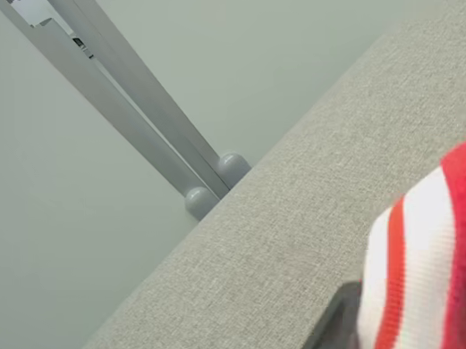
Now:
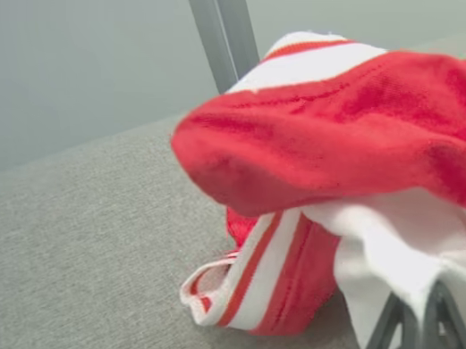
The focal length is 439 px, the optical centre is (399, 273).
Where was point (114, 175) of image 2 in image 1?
out of view
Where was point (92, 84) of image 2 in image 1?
[44, 244]
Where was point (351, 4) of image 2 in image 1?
[267, 22]
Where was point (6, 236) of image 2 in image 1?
out of view
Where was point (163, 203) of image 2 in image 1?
out of view
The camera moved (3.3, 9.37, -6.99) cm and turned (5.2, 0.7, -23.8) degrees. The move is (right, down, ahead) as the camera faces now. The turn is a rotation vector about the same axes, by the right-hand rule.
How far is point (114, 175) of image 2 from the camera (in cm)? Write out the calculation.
In image 1: out of view, so can't triangulate
Estimated depth: about 27.7 cm
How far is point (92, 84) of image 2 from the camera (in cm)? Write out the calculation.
In image 1: (44, 244)
Lens distortion: too large to triangulate
Estimated depth: about 53.5 cm
